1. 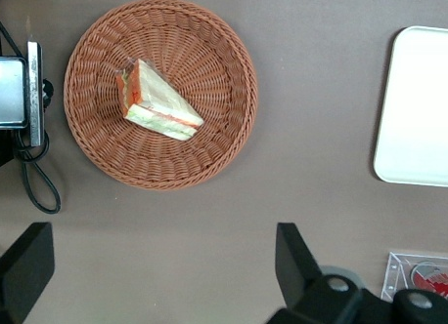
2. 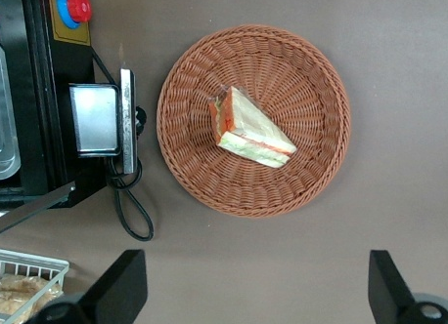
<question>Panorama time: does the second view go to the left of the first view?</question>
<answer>yes</answer>
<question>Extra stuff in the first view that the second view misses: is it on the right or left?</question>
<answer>right</answer>
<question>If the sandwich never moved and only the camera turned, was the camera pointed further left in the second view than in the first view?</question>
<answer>yes</answer>
